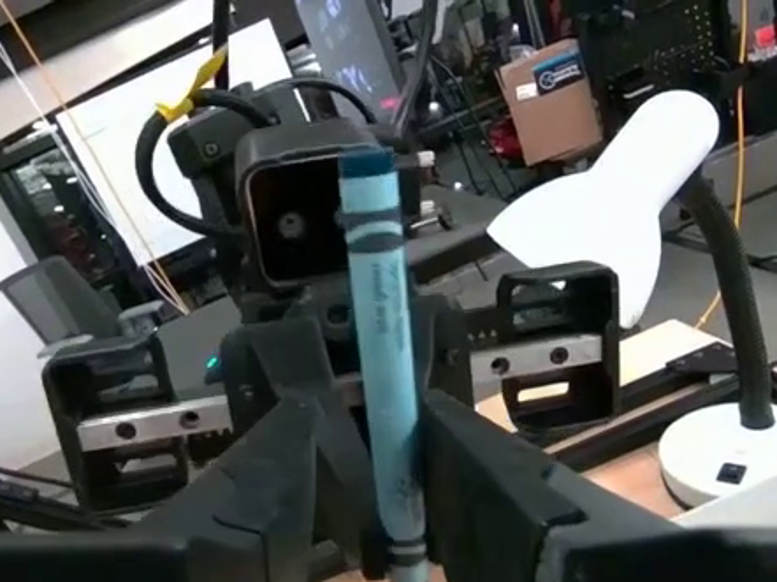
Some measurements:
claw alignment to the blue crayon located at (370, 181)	Left 0 inches; up 2 inches
